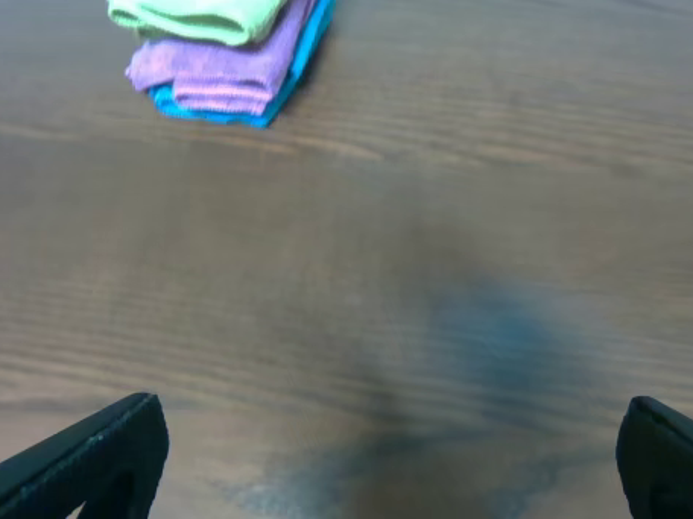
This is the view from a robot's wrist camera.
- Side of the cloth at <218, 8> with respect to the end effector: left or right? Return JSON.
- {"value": "left"}
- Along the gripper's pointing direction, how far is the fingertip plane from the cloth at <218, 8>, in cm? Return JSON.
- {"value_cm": 27.6}
